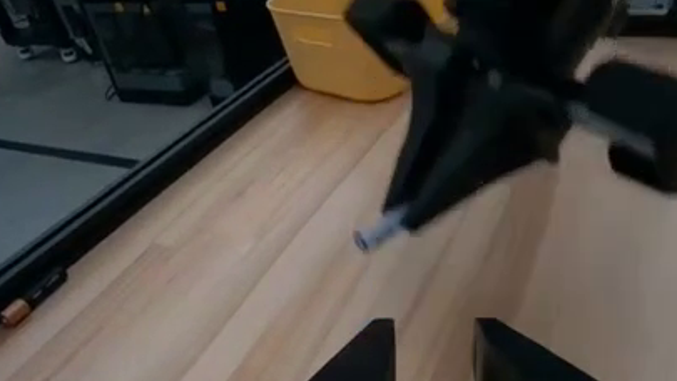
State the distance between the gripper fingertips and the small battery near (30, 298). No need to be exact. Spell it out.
Thirty centimetres

